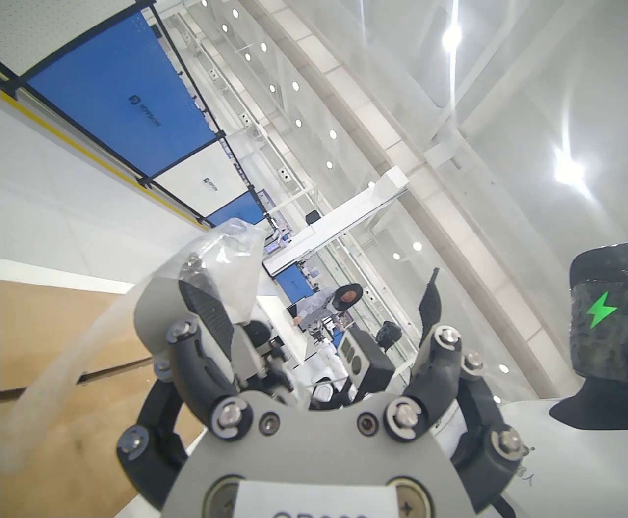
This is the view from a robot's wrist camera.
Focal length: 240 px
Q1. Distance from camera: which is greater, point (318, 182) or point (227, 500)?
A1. Of point (318, 182) and point (227, 500), the more remote from the camera is point (318, 182).

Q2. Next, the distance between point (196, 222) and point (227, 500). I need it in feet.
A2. distance from point (196, 222) to point (227, 500) is roughly 13.4 feet

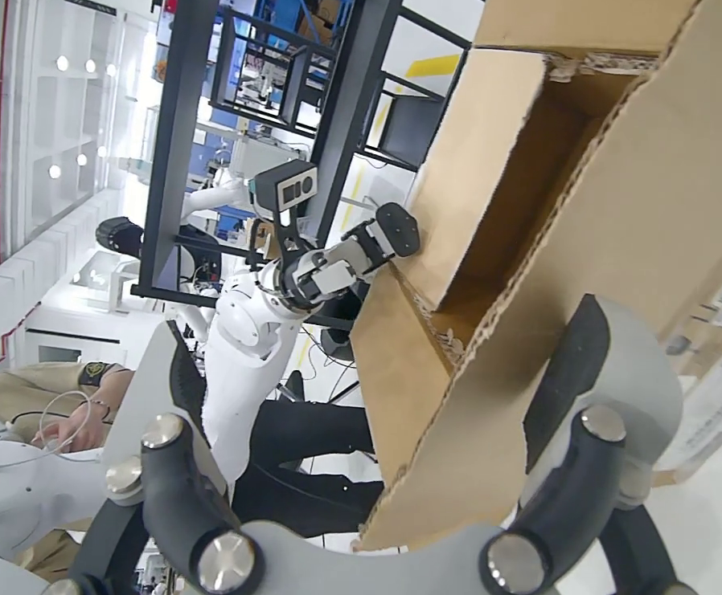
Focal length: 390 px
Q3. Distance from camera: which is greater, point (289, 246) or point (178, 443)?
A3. Of point (289, 246) and point (178, 443), the more remote from the camera is point (289, 246).

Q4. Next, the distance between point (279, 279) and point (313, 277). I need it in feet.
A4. distance from point (279, 279) to point (313, 277) is roughly 0.2 feet

